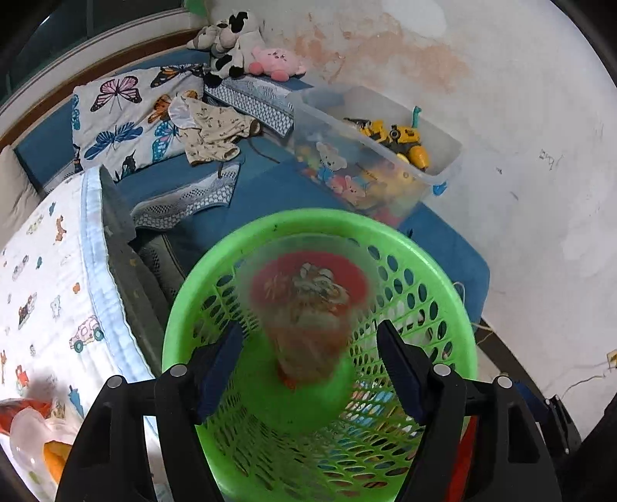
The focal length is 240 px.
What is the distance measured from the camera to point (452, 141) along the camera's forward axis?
519 millimetres

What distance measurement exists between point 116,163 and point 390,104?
0.96 metres

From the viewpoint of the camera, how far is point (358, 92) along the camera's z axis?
631 mm

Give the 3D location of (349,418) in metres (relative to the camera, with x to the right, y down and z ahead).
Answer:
(0.060, 0.223, 0.284)

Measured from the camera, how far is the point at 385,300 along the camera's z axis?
0.905ft

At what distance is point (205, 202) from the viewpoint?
0.57 m

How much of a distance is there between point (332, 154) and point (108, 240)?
514mm

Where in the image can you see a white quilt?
(46, 290)

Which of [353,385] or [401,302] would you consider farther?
[353,385]

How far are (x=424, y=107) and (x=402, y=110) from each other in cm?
7.4

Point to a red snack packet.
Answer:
(309,305)

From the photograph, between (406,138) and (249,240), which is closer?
(249,240)

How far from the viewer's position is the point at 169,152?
0.67 metres

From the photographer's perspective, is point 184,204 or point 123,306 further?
point 184,204

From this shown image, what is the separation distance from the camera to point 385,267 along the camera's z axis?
246 millimetres

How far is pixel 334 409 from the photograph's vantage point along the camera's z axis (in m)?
0.30

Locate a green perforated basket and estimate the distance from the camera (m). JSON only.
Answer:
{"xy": [293, 220], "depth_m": 0.206}

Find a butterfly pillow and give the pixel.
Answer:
[116, 116]

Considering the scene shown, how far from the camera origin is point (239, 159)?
0.70 metres

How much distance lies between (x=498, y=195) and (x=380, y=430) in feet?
2.24

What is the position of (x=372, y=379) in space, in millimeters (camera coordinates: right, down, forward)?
(94, 169, 305)
